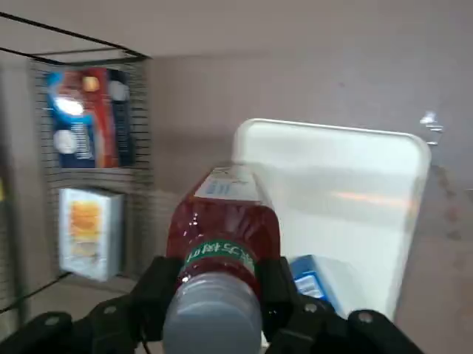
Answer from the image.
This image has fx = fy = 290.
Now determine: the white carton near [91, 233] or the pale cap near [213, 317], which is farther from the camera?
white carton
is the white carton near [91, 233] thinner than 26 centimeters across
Yes.
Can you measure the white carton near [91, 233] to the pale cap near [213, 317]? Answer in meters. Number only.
0.473
